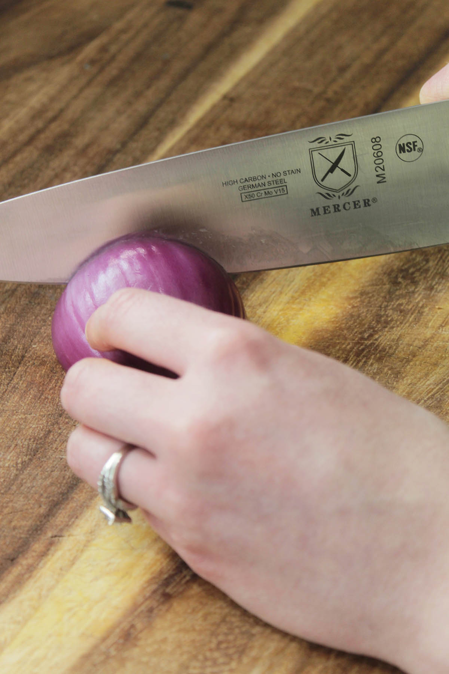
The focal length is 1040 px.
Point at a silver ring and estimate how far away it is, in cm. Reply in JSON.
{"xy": [112, 488], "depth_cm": 34.7}
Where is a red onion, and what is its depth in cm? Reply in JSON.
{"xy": [137, 273], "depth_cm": 40.0}
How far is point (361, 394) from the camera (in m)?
0.347
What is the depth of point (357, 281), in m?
0.471
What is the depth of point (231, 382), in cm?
33.5
